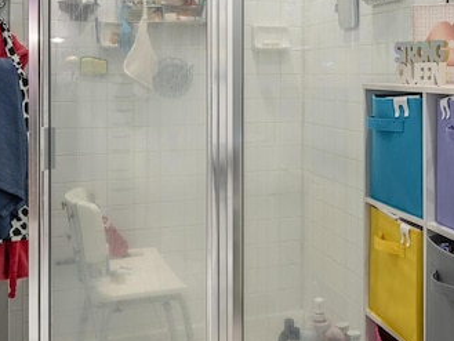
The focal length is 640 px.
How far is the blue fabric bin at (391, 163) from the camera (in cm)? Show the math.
Edges: (395, 95), (394, 209)
Actual size ≈ 26.4 cm
Size in pixels = √((395 - 394)² + (209 - 95)²) = 114 px
Distance from the camera = focal length × actual size / size in pixels = 640 × 26.4 / 114 = 148.2 cm
